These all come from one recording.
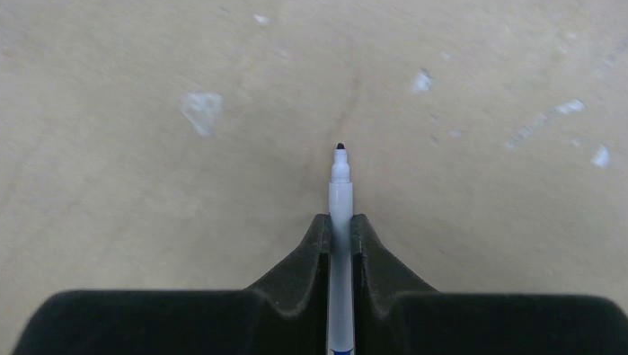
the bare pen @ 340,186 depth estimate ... 0.141 m
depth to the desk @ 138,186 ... 0.165 m
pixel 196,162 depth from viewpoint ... 0.160 m
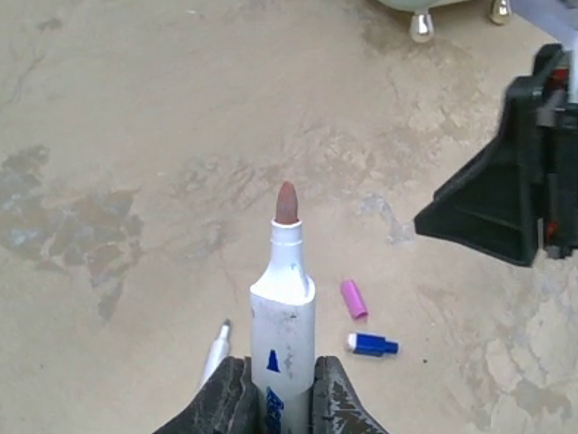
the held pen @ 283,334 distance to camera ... 0.115 m
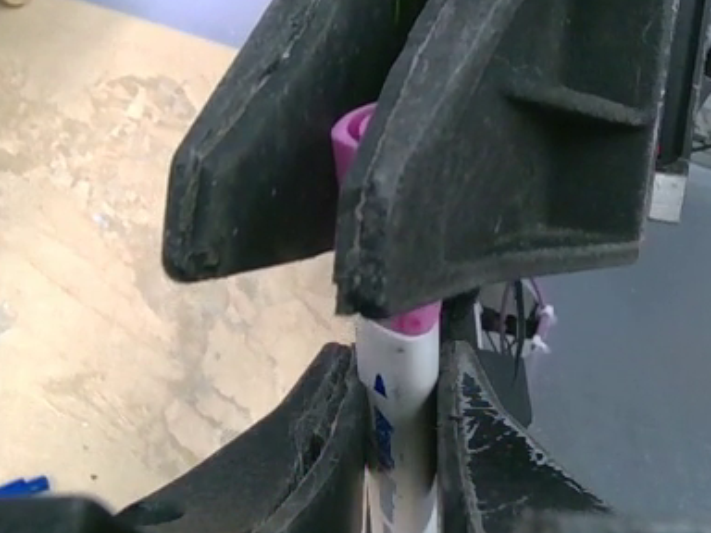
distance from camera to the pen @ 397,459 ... 0.126 m
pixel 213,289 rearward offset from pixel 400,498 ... 0.454 m
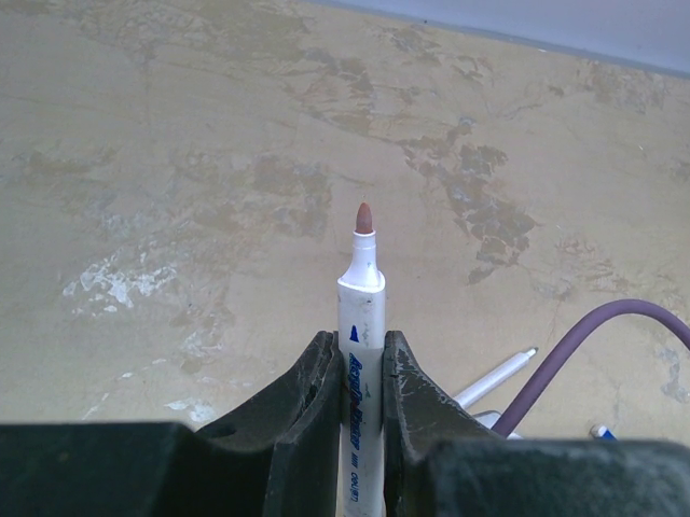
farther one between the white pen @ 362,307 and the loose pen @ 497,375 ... the loose pen
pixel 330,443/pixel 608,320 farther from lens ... pixel 608,320
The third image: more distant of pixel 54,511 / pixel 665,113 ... pixel 665,113
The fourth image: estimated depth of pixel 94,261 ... 0.379 m
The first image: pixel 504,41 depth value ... 0.133 m
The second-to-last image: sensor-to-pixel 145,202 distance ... 0.612 m
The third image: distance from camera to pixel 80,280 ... 0.553 m
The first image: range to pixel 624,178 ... 0.132 m
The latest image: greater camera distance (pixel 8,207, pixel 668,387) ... pixel 668,387
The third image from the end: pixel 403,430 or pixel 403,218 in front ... pixel 403,430
